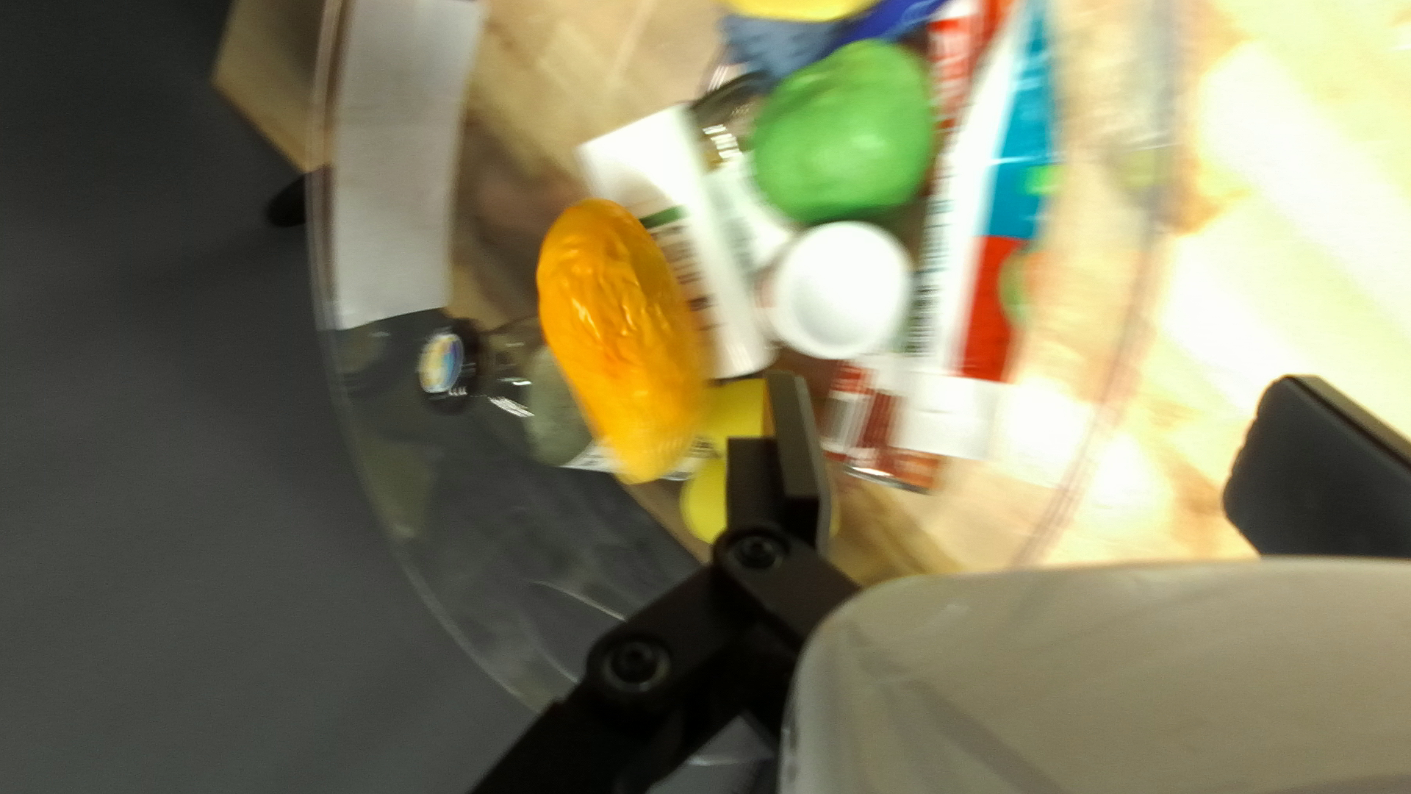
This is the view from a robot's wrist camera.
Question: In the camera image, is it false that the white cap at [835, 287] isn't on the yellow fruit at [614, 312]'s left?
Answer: No

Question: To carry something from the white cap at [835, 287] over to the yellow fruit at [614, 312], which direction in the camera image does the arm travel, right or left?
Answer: Left

